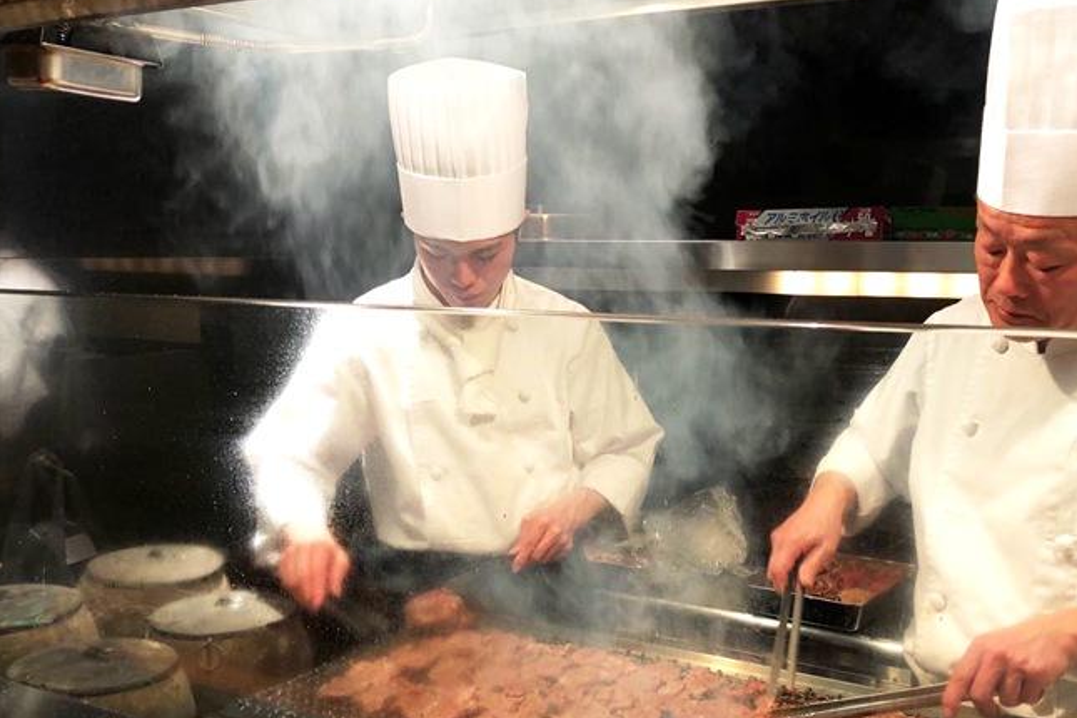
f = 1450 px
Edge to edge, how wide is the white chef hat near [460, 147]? ~0.20 meters
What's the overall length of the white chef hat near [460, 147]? ~0.28 meters
